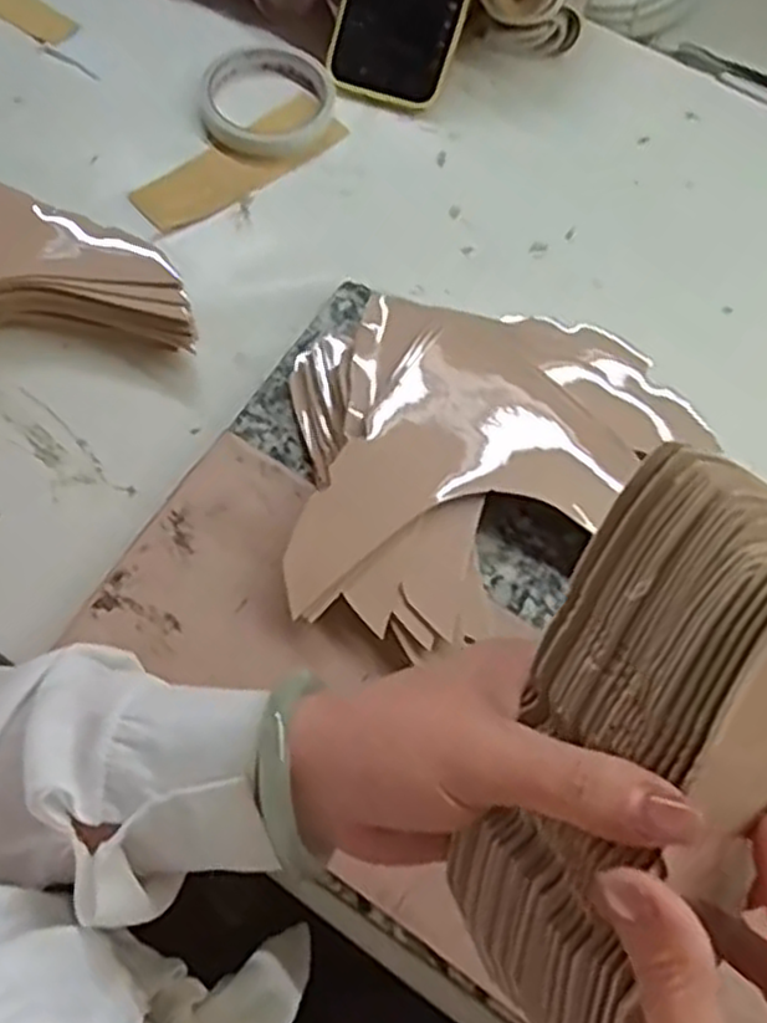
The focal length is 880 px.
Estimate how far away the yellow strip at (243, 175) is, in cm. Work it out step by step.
Edge pixels: (156, 229), (337, 122)
Physical size ≈ 13.7 cm
Apparent size = √((337 - 156)² + (229 - 122)²) = 210 px
Depth = focal length × physical size / apparent size = 880 × 13.7 / 210 = 57.4 cm
